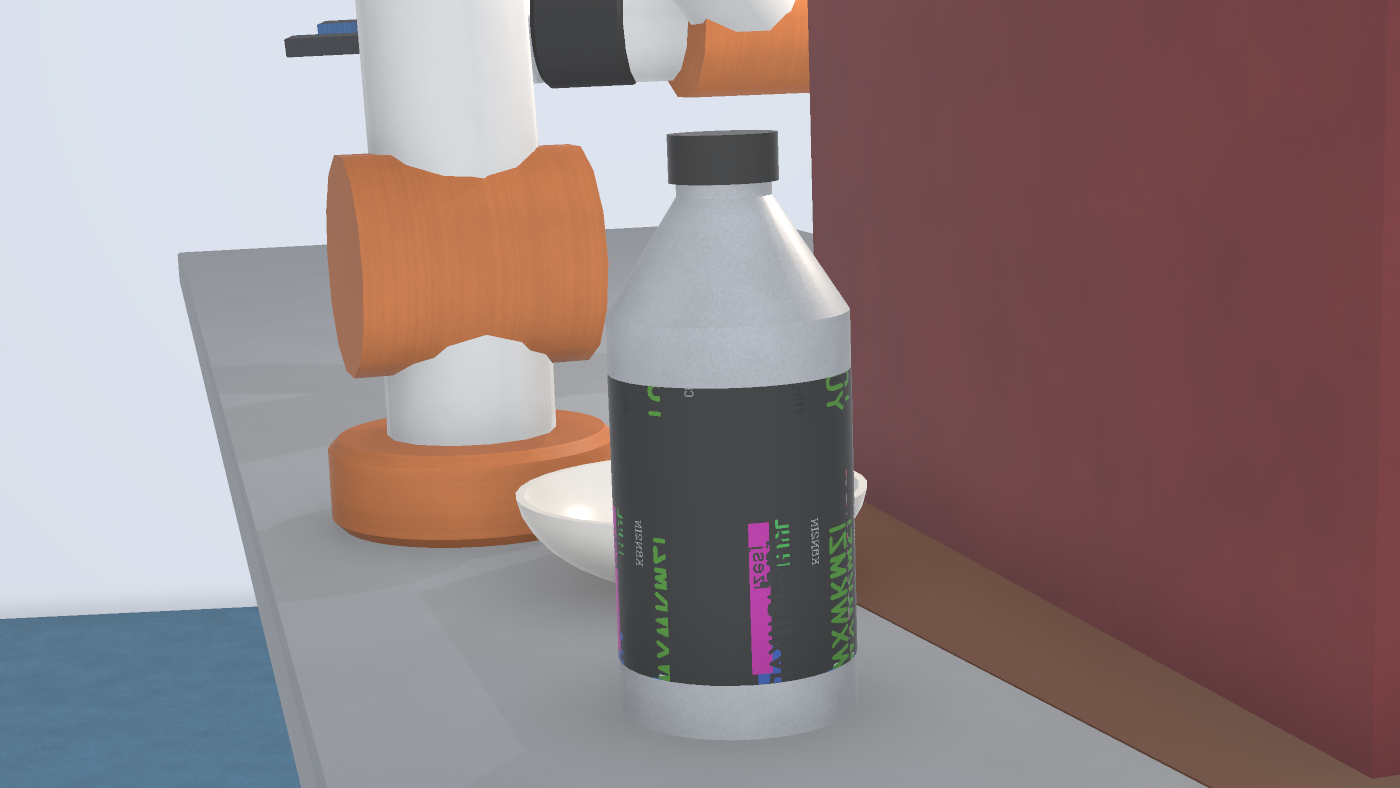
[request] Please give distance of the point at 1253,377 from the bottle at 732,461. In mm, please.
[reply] Estimated: 139 mm.
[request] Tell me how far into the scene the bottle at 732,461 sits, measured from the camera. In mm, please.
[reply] Estimated at 552 mm.
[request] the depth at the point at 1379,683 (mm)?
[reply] 515 mm.
